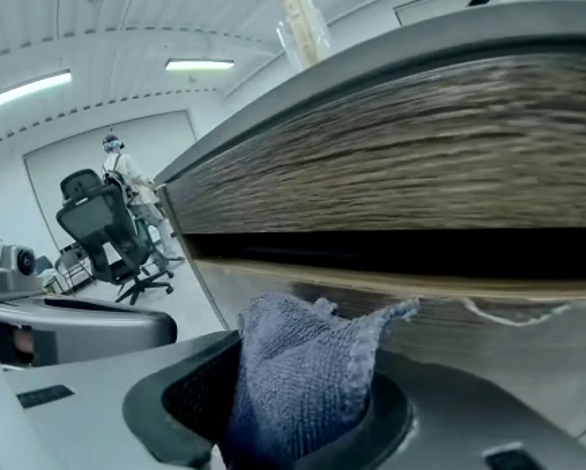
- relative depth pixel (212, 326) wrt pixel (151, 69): -124.6 centimeters
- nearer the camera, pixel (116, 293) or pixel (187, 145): pixel (116, 293)
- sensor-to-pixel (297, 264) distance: 13.5 centimeters
